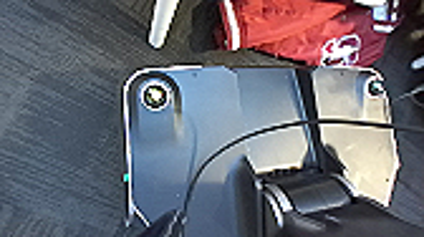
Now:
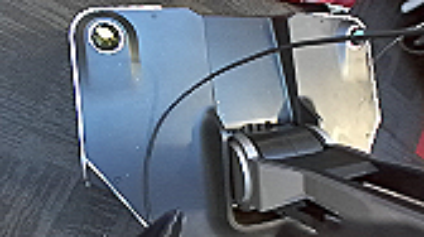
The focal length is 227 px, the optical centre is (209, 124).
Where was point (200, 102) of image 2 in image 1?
[234, 150]
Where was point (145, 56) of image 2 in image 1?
[187, 111]
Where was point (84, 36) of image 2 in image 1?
[137, 96]
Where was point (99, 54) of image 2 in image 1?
[149, 111]
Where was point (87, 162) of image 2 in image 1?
[134, 209]
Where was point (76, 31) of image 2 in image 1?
[130, 91]
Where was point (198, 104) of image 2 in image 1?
[231, 153]
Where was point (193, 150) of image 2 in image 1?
[227, 195]
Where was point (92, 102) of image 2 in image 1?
[140, 153]
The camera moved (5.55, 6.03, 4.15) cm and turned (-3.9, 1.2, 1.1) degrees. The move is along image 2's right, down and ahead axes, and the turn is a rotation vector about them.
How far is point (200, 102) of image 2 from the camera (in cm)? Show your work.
In image 1: (234, 150)
Lens distortion: small
With the camera's turn undone = (234, 150) rotated by (3.9, -1.2, -1.1) degrees = (229, 134)
Parallax in y = 134 - 102 = 32 px
Pixels from centre = 134 - 124 = 10 px
Depth = (focal length * move down - pixels from centre * move ahead) / parallax = (227 * 6.03 - 10 * 4.15) / 32 = (1368.81 - 41.5) / 32 = 1327.31 / 32 = 41.5 cm
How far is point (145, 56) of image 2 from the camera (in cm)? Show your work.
In image 1: (187, 111)
Lens distortion: small
With the camera's turn undone = (187, 111) rotated by (3.9, -1.2, -1.1) degrees = (182, 96)
Parallax in y = 96 - 56 = 40 px
Pixels from centre = 96 - 124 = -28 px
Depth = (focal length * move down - pixels from centre * move ahead) / parallax = (227 * 6.03 - (-28) * 4.15) / 40 = (1368.81 - (-116.2)) / 40 = 1485.01 / 40 = 37.1 cm
